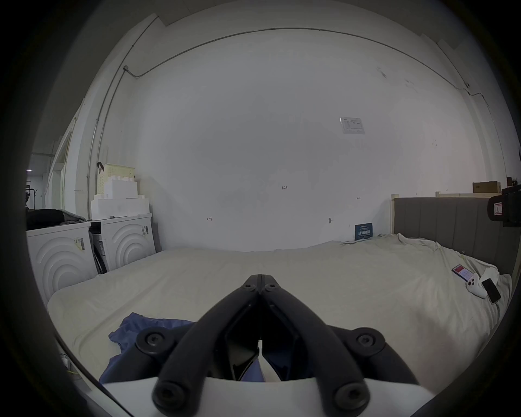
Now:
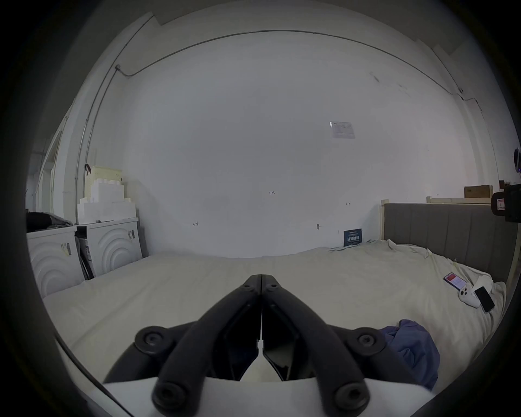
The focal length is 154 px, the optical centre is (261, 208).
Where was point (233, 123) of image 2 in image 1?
[245, 120]
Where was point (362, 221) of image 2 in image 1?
[373, 215]
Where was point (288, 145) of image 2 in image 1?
[299, 141]
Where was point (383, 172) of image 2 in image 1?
[393, 167]
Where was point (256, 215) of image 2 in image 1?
[269, 209]
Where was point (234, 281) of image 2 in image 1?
[249, 272]
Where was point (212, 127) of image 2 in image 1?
[224, 124]
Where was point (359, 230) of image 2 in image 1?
[370, 225]
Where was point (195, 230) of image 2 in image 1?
[209, 225]
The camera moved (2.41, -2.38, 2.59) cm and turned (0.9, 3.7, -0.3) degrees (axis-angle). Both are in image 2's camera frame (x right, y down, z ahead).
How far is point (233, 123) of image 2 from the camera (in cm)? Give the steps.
Same point in image 1: (245, 120)
Lens distortion: too large to triangulate
Estimated depth ≈ 115.1 cm
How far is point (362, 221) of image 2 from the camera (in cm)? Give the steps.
Same point in image 1: (373, 215)
Lens distortion: too large to triangulate
Estimated depth ≈ 110.2 cm
